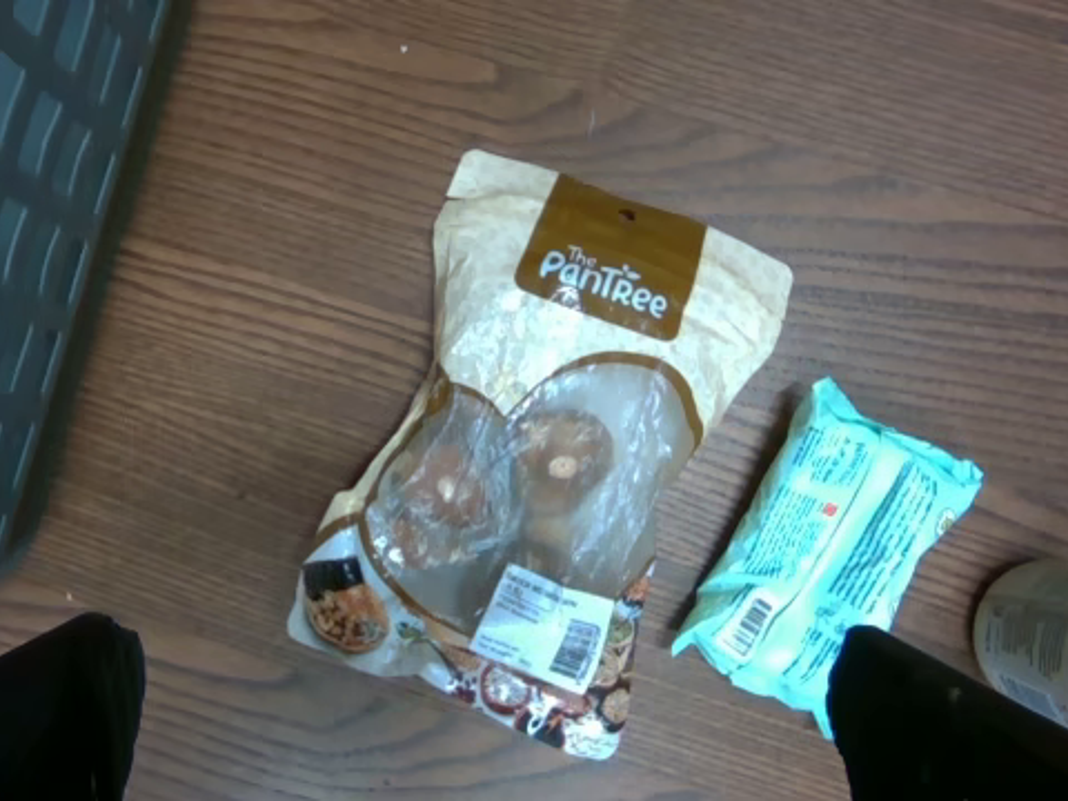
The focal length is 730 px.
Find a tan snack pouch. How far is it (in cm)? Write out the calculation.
Pixel: (472, 579)
Edge pixels: (445, 691), (637, 202)
Span in the image = sqrt((637 - 445)^2 + (691 - 202)^2) = 525 px
Physical span ≈ 21.9 cm
Distance = focal length * physical span / span in the image = 730 * 21.9 / 525 = 30.5 cm
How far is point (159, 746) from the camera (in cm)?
31.2
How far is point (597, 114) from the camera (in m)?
0.325
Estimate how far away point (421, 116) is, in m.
0.326
